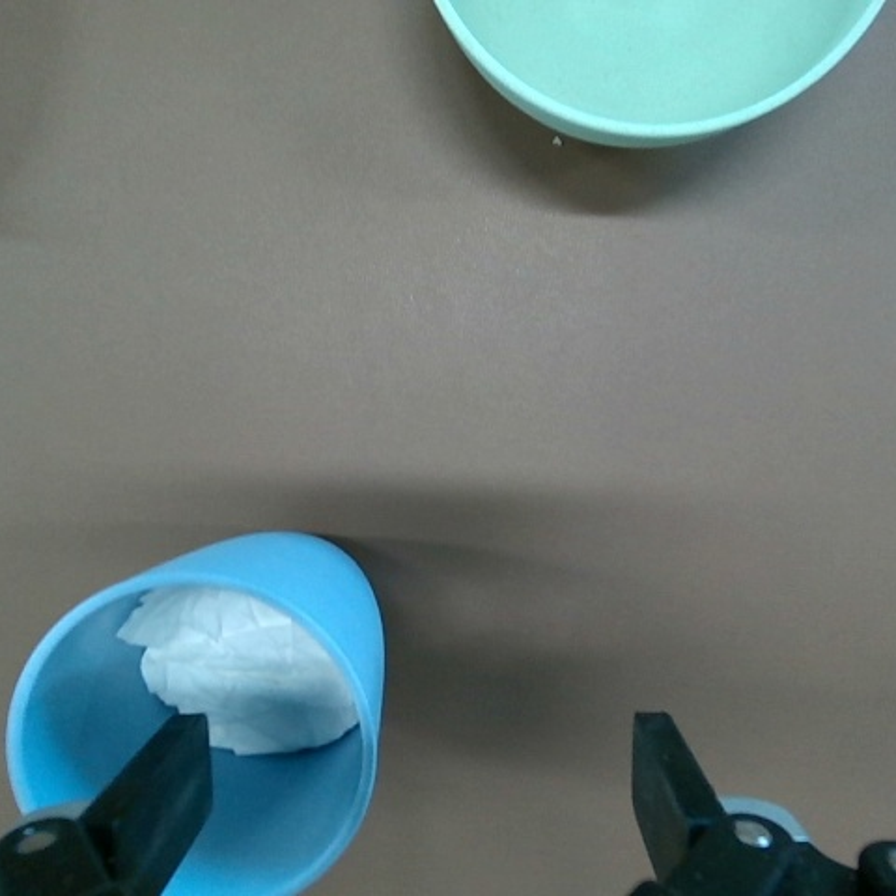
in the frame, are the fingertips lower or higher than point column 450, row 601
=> lower
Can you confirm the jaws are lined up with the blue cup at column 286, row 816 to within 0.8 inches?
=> no
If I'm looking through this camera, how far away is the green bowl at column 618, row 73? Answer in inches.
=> 9.0
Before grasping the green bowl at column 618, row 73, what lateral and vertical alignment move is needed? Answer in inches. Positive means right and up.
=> +2.3, +7.0
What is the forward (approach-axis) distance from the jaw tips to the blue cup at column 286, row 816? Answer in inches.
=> 0.8
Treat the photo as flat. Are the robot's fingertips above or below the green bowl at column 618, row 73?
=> below
